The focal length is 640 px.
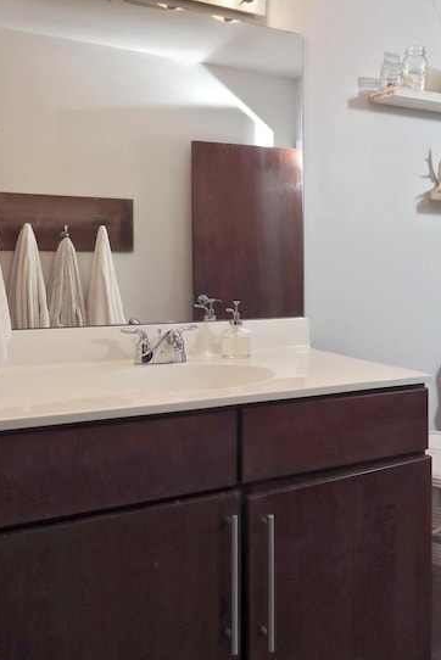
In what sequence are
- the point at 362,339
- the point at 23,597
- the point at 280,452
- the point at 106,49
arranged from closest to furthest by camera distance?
1. the point at 23,597
2. the point at 280,452
3. the point at 106,49
4. the point at 362,339

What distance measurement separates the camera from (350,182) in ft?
7.20

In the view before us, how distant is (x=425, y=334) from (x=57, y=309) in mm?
1405

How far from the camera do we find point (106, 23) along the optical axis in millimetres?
1746

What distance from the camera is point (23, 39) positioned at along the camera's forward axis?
164 centimetres

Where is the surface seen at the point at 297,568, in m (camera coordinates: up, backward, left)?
(-0.51, -1.43, -0.17)

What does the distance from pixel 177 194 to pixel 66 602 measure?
1139 mm

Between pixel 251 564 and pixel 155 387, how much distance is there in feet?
1.63

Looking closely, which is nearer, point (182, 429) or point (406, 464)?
point (182, 429)

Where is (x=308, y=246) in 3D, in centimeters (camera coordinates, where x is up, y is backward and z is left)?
(29, -213, -30)

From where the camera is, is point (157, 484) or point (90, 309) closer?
point (157, 484)

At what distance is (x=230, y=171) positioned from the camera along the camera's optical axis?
77.0 inches

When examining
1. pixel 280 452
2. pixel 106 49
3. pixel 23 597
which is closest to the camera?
pixel 23 597

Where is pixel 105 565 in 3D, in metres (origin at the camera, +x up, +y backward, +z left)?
(-0.43, -1.23, 0.21)

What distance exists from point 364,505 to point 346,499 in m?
0.06

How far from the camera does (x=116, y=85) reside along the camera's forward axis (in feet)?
5.84

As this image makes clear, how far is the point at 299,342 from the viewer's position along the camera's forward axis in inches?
82.8

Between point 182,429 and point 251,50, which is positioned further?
point 251,50

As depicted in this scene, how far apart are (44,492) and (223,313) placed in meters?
0.93

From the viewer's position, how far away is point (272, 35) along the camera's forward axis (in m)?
1.99

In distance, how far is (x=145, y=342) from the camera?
5.82 ft

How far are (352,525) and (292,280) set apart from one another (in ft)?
2.79

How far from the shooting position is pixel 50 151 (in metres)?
1.71
